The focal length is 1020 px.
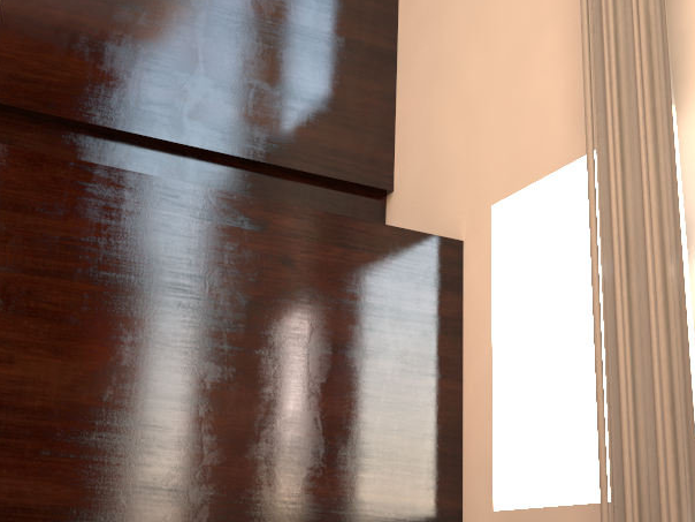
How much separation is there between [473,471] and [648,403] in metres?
0.98

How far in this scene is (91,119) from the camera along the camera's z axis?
4140 mm

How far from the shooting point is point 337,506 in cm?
355

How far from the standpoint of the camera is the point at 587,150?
129 inches

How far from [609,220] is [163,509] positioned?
1681 millimetres

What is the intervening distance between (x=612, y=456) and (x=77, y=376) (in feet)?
5.46

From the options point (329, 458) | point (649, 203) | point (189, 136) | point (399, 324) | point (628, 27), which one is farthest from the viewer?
point (189, 136)

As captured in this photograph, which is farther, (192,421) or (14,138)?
(14,138)

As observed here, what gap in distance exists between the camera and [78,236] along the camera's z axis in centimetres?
338

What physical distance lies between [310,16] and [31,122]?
1430 millimetres

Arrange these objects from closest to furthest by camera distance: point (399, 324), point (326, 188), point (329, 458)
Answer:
1. point (329, 458)
2. point (399, 324)
3. point (326, 188)

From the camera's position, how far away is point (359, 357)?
3.74 meters

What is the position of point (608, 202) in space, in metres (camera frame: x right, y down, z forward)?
(0.81, -0.18, 3.24)

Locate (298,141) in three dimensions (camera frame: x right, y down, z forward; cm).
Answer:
(-22, -54, 456)

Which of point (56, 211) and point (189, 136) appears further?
point (189, 136)

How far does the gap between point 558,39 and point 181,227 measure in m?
1.52

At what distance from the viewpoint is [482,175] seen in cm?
404

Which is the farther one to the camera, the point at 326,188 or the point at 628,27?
the point at 326,188

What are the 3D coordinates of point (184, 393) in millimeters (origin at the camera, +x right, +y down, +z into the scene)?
(-547, 444, 3407)

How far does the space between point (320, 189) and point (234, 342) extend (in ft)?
4.20

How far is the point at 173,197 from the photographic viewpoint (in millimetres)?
3573

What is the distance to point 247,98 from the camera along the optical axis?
4503mm

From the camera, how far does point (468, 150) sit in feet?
13.7
